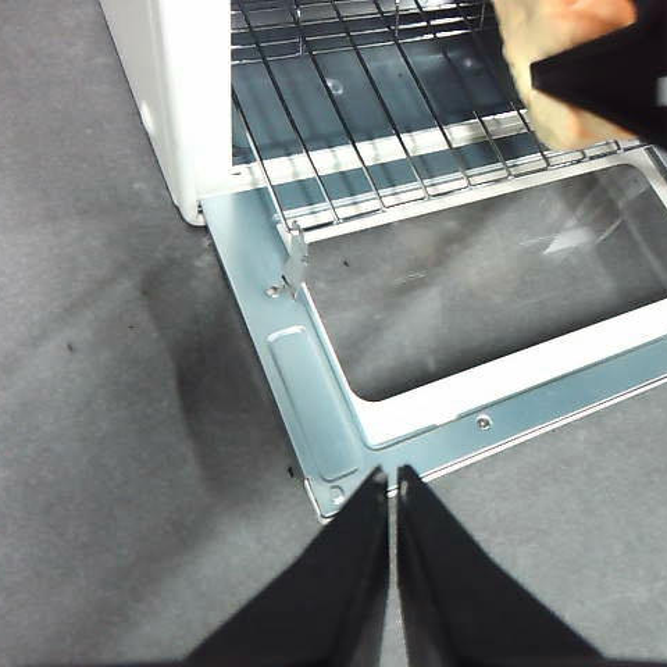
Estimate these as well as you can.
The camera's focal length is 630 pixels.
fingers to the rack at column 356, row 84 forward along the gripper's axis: 29.8 cm
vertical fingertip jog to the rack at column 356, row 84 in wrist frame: Up: 8.0 cm
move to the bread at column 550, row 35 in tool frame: Right: 6.6 cm / up: 9.6 cm / forward: 18.0 cm
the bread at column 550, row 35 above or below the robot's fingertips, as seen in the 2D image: Above
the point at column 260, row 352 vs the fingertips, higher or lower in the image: Higher
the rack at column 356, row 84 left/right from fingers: Left: 2.3 cm
